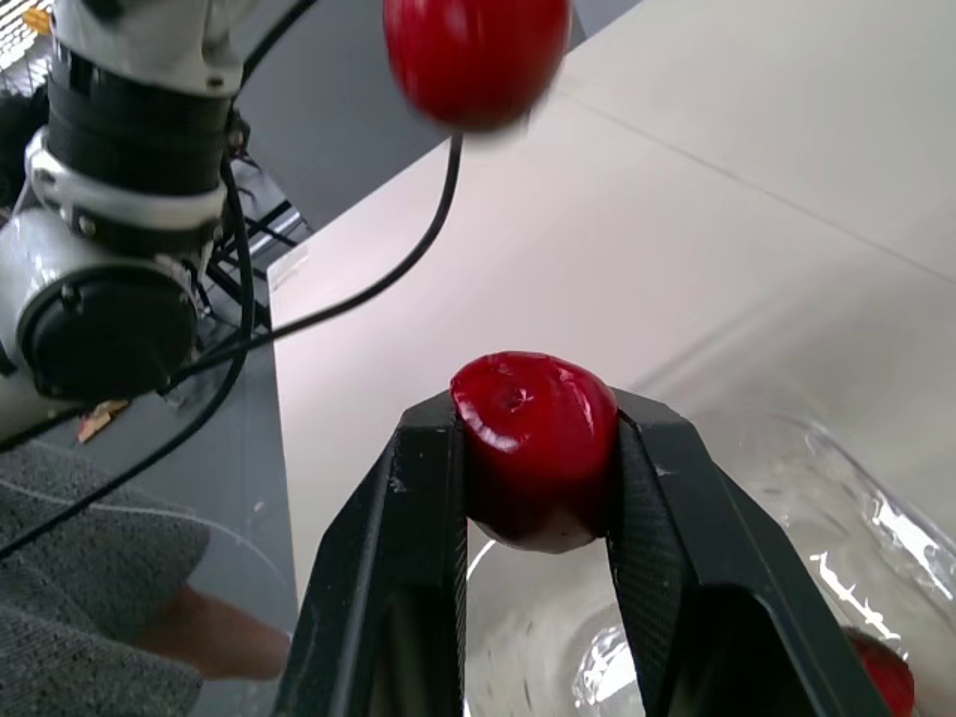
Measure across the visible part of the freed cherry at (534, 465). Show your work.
Actual size: about 2.8 cm
Edge pixels: (534, 353), (534, 550)
Size in the image = 550 - 353 = 197 px
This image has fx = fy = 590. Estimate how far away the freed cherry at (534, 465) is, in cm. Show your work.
Depth = focal length * actual size / size in the image = 590 * 2.8 / 197 = 8.4 cm
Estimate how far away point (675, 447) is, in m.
0.07
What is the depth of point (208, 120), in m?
0.21
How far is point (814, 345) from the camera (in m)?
0.28
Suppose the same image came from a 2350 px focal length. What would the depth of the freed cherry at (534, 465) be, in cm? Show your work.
Depth = focal length * actual size / size in the image = 2350 * 2.8 / 197 = 33.4 cm
